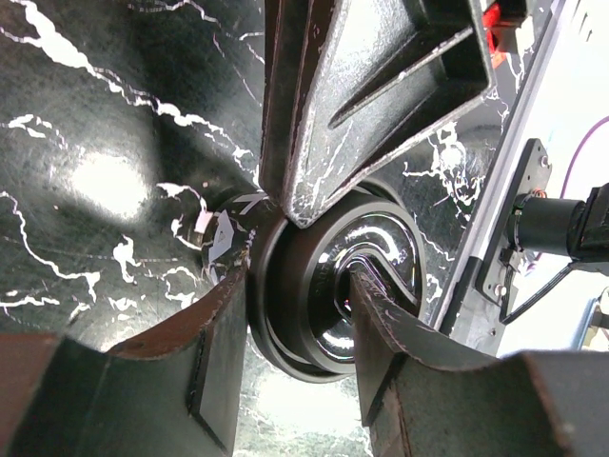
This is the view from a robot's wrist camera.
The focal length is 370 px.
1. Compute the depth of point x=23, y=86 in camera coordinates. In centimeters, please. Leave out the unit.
15.7
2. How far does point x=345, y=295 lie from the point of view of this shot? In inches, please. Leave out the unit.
5.5
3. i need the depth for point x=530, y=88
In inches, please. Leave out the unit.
17.1
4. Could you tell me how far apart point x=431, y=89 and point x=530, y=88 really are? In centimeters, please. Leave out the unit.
40.1
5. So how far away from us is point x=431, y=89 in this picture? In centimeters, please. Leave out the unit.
12.5
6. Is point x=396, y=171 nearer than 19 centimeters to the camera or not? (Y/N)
N
